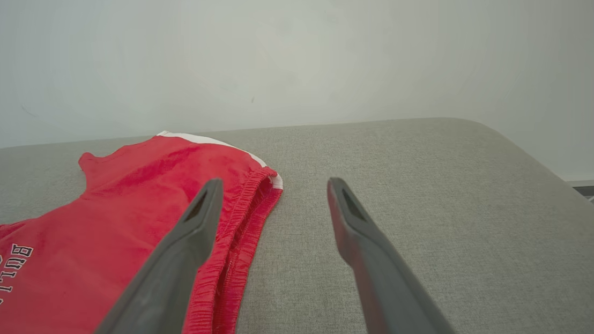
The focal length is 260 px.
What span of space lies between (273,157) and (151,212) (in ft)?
0.522

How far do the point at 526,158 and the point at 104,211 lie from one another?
0.514 metres

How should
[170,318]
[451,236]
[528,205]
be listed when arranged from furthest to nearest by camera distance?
1. [528,205]
2. [451,236]
3. [170,318]

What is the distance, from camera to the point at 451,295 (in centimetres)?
20.2

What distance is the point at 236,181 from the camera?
0.883 ft

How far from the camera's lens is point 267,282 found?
0.211 meters

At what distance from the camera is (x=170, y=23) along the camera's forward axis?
0.474 m

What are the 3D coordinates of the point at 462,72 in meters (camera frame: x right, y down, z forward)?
(0.337, -0.194, 0.539)

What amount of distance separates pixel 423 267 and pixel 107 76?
65.5 cm

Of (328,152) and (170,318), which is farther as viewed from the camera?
(328,152)

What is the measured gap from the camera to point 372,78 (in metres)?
0.545

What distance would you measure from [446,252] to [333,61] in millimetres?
412

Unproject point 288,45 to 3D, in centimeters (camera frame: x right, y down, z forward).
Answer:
(-1.8, -23.9, 50.4)

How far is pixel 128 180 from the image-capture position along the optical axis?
0.294 metres

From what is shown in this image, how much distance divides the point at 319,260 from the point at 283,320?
55 millimetres

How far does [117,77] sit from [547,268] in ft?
2.366

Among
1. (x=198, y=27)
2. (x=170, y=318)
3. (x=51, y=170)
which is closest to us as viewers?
(x=170, y=318)

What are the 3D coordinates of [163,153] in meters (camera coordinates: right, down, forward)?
(-0.175, -0.018, 0.333)

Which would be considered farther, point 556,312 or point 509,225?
point 509,225

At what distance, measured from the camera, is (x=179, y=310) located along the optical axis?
2.63 inches

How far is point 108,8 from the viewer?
45.5cm

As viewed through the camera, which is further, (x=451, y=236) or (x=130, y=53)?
(x=130, y=53)

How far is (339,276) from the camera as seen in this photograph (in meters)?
0.215
